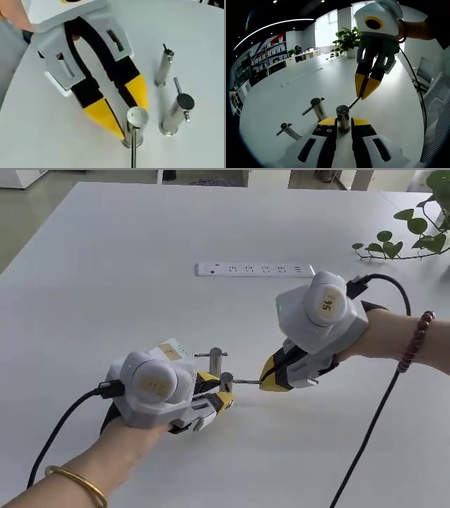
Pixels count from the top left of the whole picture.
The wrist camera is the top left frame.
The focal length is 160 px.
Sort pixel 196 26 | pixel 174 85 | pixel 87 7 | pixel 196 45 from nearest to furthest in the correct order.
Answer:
1. pixel 87 7
2. pixel 174 85
3. pixel 196 45
4. pixel 196 26

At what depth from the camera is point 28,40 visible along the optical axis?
320 millimetres

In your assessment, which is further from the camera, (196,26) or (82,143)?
(196,26)

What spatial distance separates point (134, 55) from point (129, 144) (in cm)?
15.7

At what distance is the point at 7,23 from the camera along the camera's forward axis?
270mm

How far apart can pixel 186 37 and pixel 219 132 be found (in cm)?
22.0

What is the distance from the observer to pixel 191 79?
235mm

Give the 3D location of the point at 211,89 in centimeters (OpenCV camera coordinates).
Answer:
(16.2, 0.4, 22.1)

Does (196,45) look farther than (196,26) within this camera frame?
No

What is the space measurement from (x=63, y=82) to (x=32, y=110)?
0.119m

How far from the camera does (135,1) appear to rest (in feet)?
1.407

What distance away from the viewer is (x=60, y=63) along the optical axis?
132 mm

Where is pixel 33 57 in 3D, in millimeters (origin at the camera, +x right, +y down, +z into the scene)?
(-158, -57, 285)

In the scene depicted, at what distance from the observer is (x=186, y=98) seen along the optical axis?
5.39 inches

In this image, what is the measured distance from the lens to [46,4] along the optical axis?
0.096 metres

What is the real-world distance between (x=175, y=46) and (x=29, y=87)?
0.280m

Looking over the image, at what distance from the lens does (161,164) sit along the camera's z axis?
15.7 centimetres
